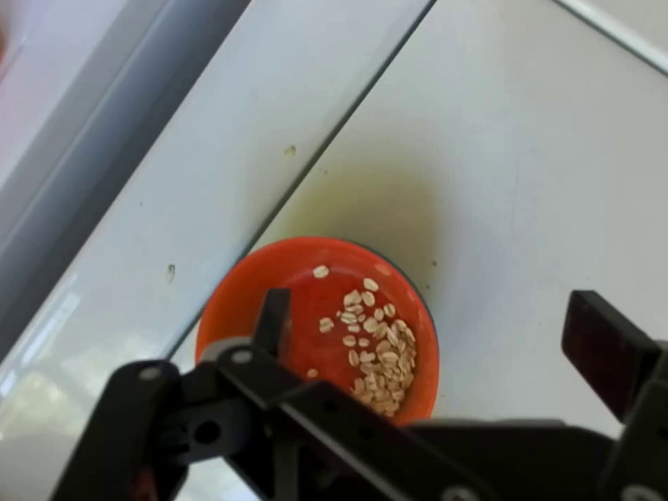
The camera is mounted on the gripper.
the depth at pixel (645,74)? Roughly is fine. -> 277 mm
the depth at the orange bowl at (305,305)? Roughly is fine. -> 286 mm
the depth at pixel (83,223)? Roughly is fine. -> 409 mm
the depth at pixel (337,358)? Roughly is fine. -> 281 mm
